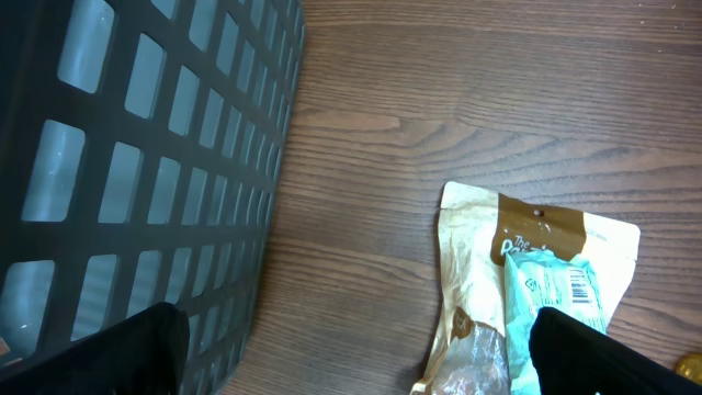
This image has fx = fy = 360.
the snack pouch at pixel (550,281) z-depth: 246 mm
the tan snack bag at pixel (494,225) z-depth: 272 mm
the snack pouch at pixel (550,281) left/right of gripper: right
the tan snack bag at pixel (494,225) left-right relation to gripper: right
